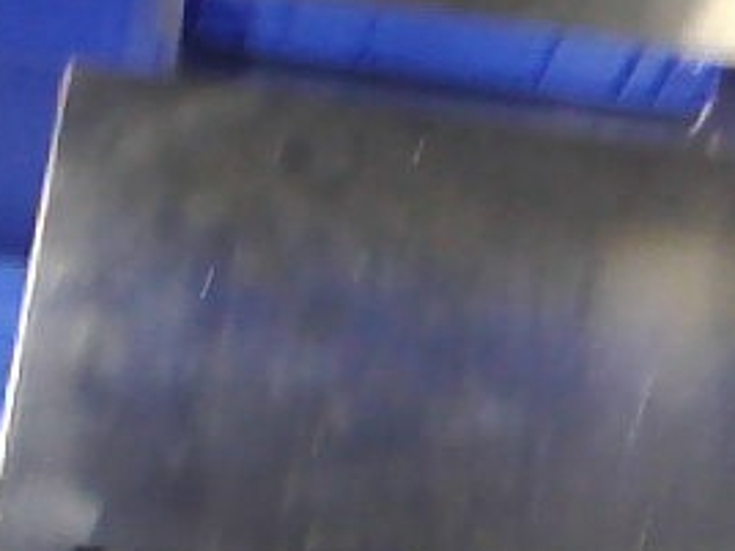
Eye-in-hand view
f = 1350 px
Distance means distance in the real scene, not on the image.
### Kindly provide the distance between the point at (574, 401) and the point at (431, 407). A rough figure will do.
Approx. 2 inches.

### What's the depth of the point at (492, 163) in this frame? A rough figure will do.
Approx. 18 inches.

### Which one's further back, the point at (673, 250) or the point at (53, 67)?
The point at (53, 67).

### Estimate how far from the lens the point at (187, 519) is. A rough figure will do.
Approx. 15 inches.

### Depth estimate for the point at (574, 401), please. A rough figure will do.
Approx. 17 inches.

